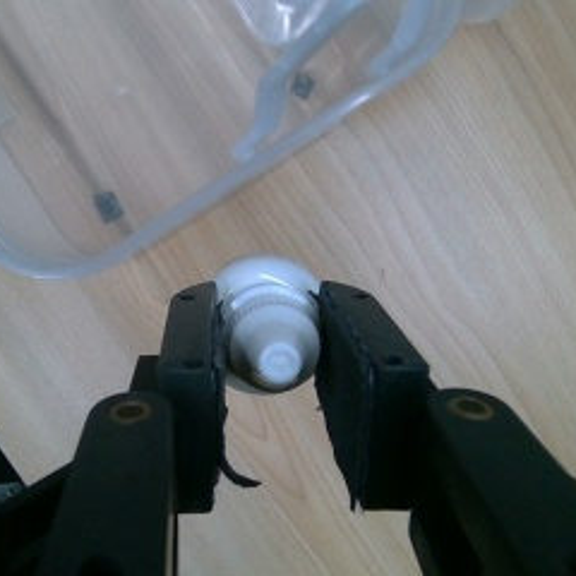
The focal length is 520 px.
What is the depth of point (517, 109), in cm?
28.1
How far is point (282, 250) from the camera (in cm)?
27.6
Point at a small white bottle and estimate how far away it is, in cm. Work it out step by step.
Pixel: (265, 286)
Edges: (226, 325), (318, 325)
Span in pixels = 318 - 226 = 92 px
Physical span ≈ 1.7 cm
Depth = focal length * physical span / span in pixels = 520 * 1.7 / 92 = 9.6 cm
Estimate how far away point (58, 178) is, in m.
0.268
